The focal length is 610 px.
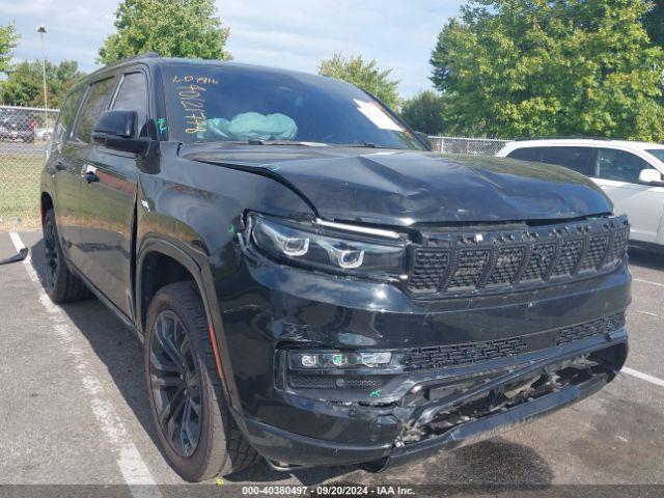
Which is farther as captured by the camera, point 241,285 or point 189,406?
point 189,406

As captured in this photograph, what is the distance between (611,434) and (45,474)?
293 cm

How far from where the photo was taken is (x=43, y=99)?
60.7m

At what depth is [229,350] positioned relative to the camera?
7.24 ft

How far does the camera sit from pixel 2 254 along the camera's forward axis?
25.4 ft

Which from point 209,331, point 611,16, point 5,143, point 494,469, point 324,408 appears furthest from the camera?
point 611,16

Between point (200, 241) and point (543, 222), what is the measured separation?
1363 millimetres

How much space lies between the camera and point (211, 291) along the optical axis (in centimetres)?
230

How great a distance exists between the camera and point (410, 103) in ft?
188

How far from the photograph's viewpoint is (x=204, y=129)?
3180mm

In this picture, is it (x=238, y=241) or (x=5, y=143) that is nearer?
(x=238, y=241)

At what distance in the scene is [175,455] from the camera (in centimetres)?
276

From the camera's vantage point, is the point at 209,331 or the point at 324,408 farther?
the point at 209,331

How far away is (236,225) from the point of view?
2.23 metres

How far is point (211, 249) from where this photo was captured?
7.60 ft

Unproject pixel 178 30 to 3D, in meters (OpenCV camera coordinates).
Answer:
(-5.71, -8.16, 22.77)

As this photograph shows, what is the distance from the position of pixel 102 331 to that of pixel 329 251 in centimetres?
337

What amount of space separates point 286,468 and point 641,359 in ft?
11.2

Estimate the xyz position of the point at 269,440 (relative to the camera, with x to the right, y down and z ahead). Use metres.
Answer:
(-0.22, 0.67, 2.14)

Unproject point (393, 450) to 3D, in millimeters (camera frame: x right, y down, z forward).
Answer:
(218, 714, 2156)

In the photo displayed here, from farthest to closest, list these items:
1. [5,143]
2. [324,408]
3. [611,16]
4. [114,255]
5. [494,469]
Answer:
[611,16] > [5,143] > [114,255] > [494,469] > [324,408]

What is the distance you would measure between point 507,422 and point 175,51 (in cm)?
2331

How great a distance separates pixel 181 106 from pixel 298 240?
152cm
